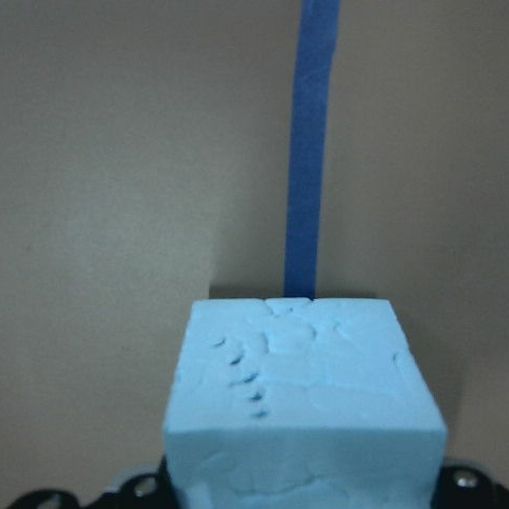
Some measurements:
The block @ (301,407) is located 2.5 in from the end effector's fingertips.
